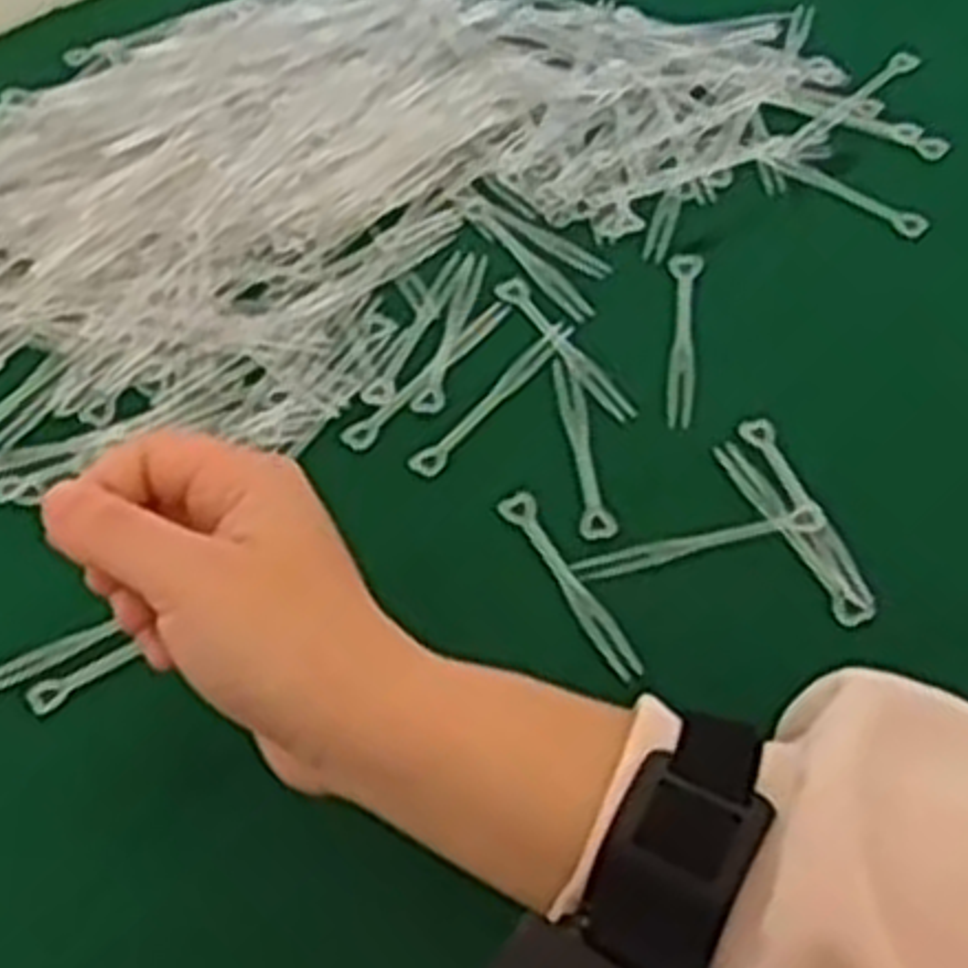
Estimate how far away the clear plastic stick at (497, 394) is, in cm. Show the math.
Edges: (416, 474), (558, 333)
True size ≈ 7.3 cm
Size in the image = √((558 - 416)² + (474 - 333)²) = 200 px
Focal length ≈ 1660 px
Depth = focal length · true size / size in the image = 1660 · 7.3 / 200 = 60.6 cm
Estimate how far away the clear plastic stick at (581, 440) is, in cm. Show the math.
Edges: (563, 358), (597, 542)
True size ≈ 6.6 cm
Size in the image = √((597 - 563)² + (542 - 358)²) = 187 px
Depth = focal length · true size / size in the image = 1660 · 6.6 / 187 = 58.6 cm
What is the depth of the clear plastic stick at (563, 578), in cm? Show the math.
Edges: (507, 496), (640, 684)
True size ≈ 7.6 cm
Size in the image = √((640 - 507)² + (684 - 496)²) = 230 px
Depth = focal length · true size / size in the image = 1660 · 7.6 / 230 = 54.9 cm
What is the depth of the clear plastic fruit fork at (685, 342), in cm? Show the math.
Edges: (686, 253), (683, 429)
True size ≈ 6.6 cm
Size in the image = √((686 - 683)² + (429 - 253)²) = 176 px
Depth = focal length · true size / size in the image = 1660 · 6.6 / 176 = 62.2 cm
